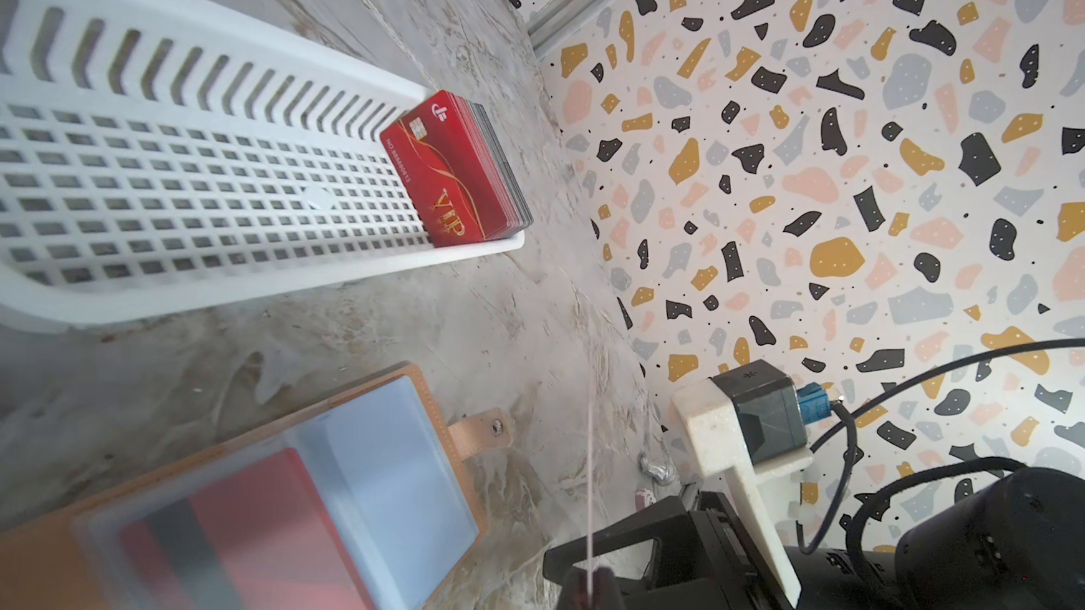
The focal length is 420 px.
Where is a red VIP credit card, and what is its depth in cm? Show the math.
Pixel: (443, 147)
Edges: (409, 196), (501, 150)
Span in the image = √((501 - 409)² + (196 - 150)²) = 103 px
Physical span ≈ 7.0 cm
Distance = focal length × physical span / span in the image = 420 × 7.0 / 103 = 28.5 cm
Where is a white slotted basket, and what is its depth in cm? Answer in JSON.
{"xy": [198, 181], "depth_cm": 17.4}
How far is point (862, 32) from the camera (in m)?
0.541
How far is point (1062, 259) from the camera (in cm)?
50.1
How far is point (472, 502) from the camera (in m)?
0.253
